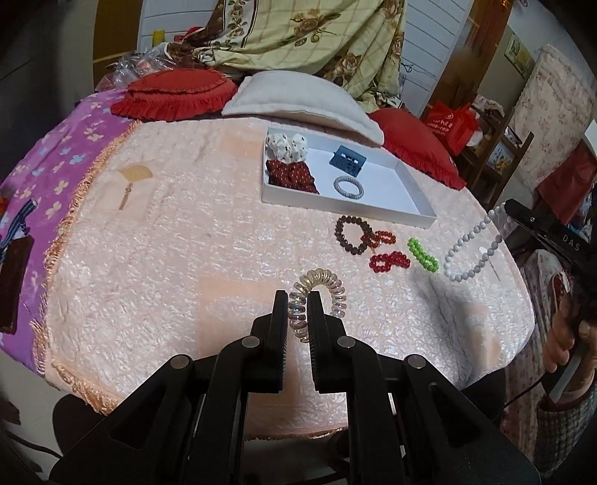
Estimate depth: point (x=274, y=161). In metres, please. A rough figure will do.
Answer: 0.35
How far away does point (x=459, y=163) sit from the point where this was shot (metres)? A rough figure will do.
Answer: 1.04
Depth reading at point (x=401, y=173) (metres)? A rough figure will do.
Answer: 0.50
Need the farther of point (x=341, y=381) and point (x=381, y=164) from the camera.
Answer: point (x=381, y=164)
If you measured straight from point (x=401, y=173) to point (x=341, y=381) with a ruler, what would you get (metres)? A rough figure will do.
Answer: 0.55
